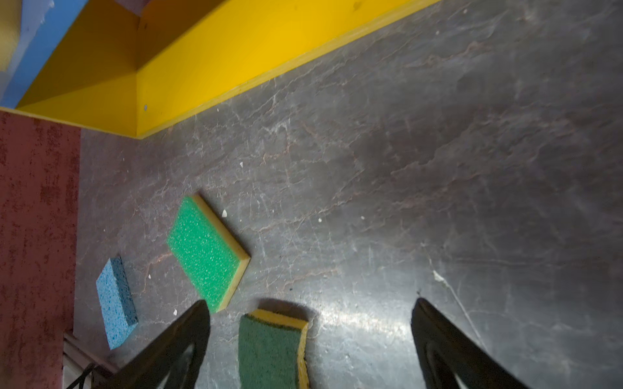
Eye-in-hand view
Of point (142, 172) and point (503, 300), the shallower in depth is point (503, 300).
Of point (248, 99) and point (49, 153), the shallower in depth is point (248, 99).
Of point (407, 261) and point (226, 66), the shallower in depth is point (407, 261).
